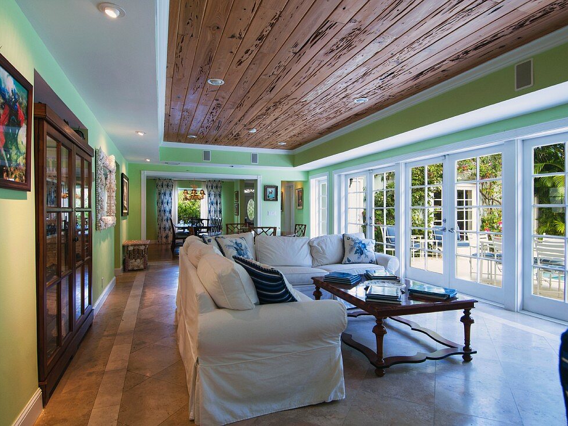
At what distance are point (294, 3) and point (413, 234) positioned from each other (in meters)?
4.23

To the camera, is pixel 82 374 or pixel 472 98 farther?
pixel 472 98

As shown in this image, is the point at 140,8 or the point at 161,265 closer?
the point at 140,8

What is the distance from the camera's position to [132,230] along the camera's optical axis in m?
7.51

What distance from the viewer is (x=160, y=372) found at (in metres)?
2.50

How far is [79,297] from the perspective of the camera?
2.97 meters

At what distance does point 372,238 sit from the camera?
256 inches

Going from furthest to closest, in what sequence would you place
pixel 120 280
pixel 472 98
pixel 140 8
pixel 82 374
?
pixel 120 280 > pixel 472 98 > pixel 82 374 > pixel 140 8

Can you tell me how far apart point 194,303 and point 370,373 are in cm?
135

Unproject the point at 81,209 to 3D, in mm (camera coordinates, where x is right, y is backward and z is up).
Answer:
(-1785, -3039, 28)

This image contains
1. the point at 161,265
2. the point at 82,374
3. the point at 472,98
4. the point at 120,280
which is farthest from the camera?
the point at 161,265

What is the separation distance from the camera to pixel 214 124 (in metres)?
5.59

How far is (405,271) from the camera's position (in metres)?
5.67

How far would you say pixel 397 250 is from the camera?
577 centimetres

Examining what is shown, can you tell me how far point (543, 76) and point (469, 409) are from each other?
2667 millimetres

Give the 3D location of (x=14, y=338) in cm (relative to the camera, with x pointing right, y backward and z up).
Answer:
(-135, -172, -63)

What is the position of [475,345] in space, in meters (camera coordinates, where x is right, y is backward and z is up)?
(1.63, -2.96, -1.13)

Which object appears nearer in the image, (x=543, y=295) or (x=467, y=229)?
(x=543, y=295)

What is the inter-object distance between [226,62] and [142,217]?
5.25 m

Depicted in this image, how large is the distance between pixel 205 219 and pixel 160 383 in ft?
31.7

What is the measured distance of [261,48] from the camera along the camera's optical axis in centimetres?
292

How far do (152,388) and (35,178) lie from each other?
151 cm

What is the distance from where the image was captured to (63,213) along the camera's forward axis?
250cm
